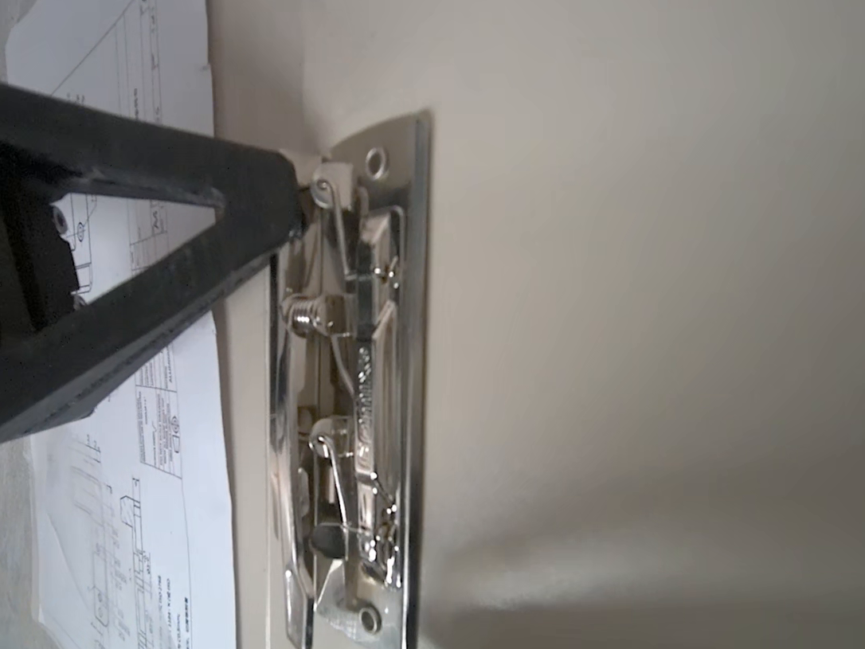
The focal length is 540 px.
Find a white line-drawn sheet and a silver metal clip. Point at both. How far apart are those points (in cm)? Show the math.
White line-drawn sheet: at (109, 41), depth: about 19.5 cm
Silver metal clip: at (348, 277), depth: about 11.6 cm
Gap in the image plane: about 13.1 cm
Depth gap = 19.5 - 11.6 = 7.9 cm
Total distance = sqrt(gap in the image plane^2 + depth gap^2) = sqrt(13.1^2 + 7.9^2) = 15.3 cm
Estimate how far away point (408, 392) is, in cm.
10.7
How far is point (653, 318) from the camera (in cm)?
7.3
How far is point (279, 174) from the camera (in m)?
0.118
